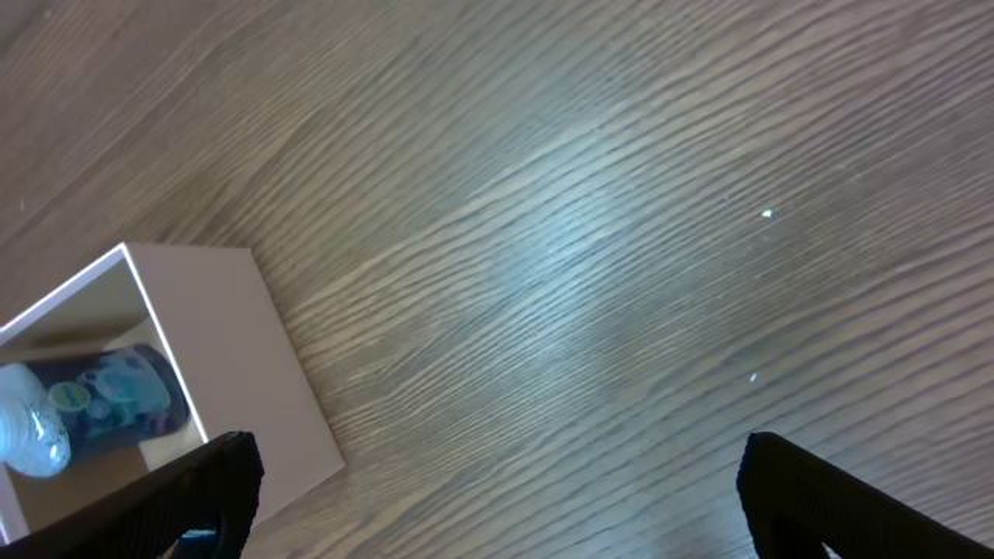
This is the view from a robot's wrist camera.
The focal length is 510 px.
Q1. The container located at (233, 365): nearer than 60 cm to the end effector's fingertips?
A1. yes

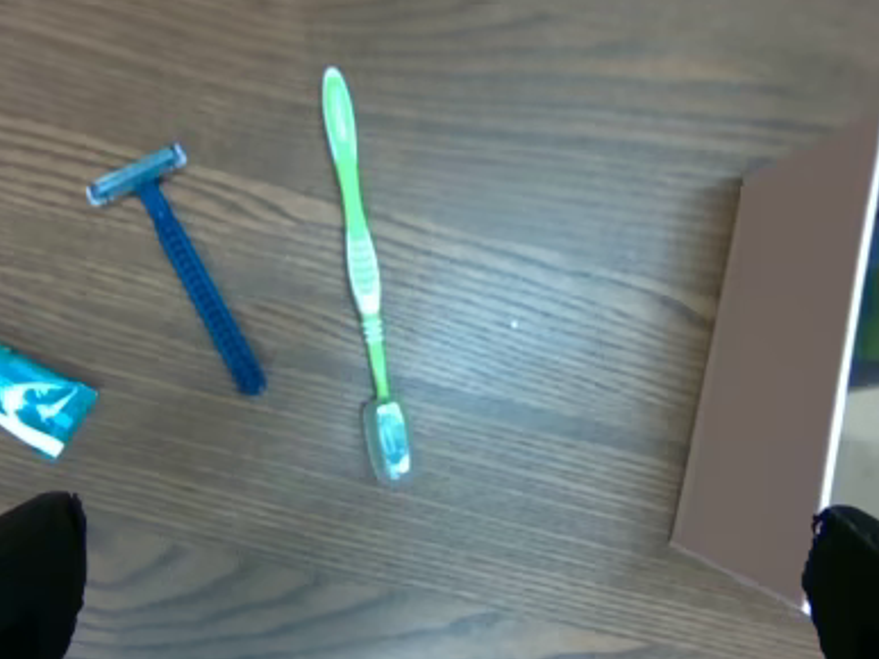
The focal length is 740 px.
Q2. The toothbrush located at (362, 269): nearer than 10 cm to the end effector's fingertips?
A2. no

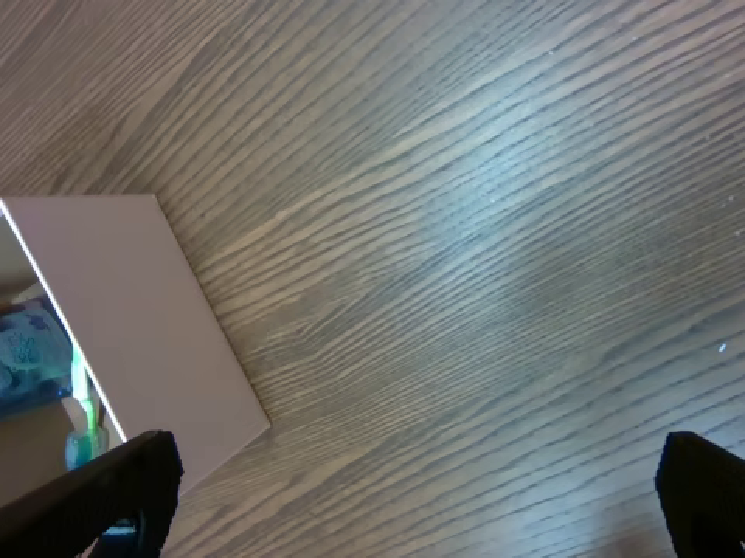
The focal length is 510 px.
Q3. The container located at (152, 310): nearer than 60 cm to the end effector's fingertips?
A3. yes

